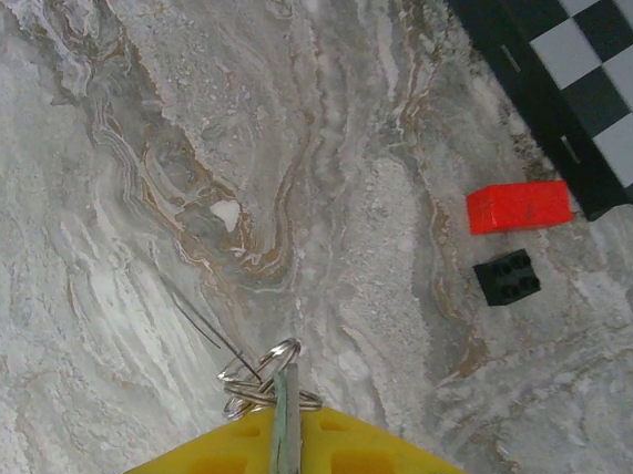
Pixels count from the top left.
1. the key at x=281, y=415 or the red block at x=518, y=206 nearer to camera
The key
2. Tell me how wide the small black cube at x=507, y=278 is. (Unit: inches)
1.4 in
